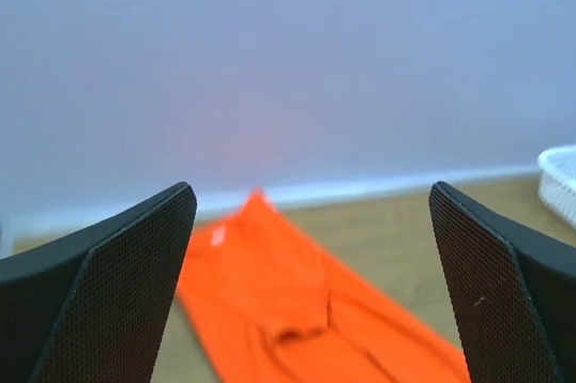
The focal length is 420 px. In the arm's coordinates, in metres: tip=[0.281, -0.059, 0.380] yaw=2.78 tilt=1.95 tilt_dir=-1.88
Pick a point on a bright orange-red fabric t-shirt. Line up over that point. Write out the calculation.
Bright orange-red fabric t-shirt: at (285, 319)
Where the gripper would land: below the image
Offset right in the image ≈ -0.009 m
Offset up in the image ≈ 0.225 m
Image right, in the arm's axes = (cos(yaw), sin(yaw)) = (cos(2.78), sin(2.78)) = (-0.935, 0.354)
Image up, in the arm's axes = (-sin(yaw), cos(yaw)) = (-0.354, -0.935)
Move = offset right × image right + offset up × image up = -0.009 × (-0.935, 0.354) + 0.225 × (-0.354, -0.935) = (-0.071, -0.214) m
Goal = tip + move = (0.281, -0.059) + (-0.071, -0.214) = (0.210, -0.273) m
Length of the move = √((-0.071)² + (-0.214)²) = 0.225 m
Lined up already (within 0.02 m)? 0.225 ≥ 0.02, so no
